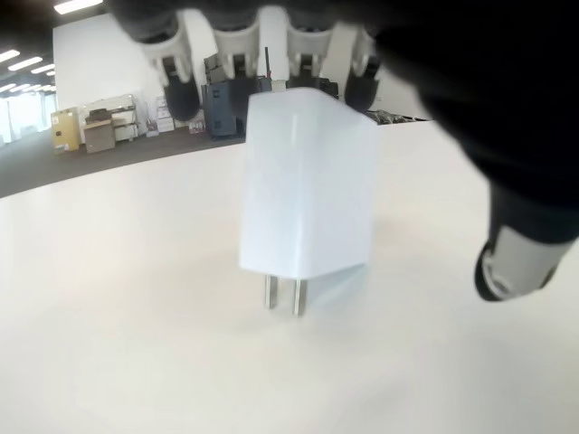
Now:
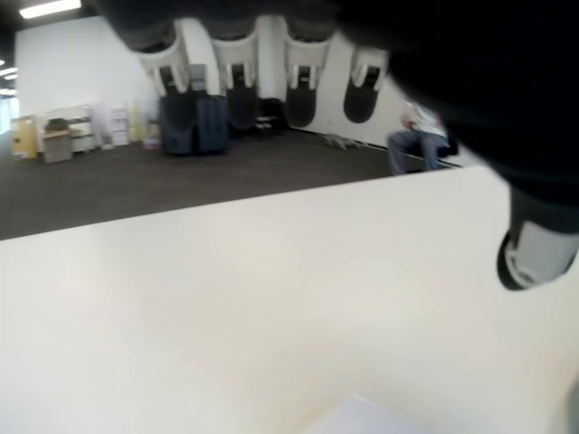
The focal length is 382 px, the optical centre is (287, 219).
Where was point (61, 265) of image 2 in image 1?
out of view
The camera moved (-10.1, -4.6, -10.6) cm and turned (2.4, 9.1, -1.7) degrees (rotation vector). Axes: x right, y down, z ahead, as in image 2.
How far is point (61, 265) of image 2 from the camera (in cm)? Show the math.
Match in image 1: out of view, so can't triangulate
Depth ≈ 33.9 cm
